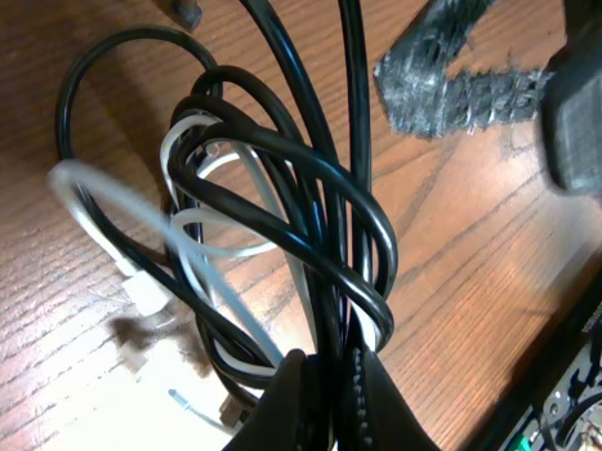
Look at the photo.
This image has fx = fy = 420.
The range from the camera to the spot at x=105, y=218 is 0.162 m.
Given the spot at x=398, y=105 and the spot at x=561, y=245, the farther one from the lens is the spot at x=561, y=245.
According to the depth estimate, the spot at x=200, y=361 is 0.192 m from the camera.
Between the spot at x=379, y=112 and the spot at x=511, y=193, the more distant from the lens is the spot at x=511, y=193.
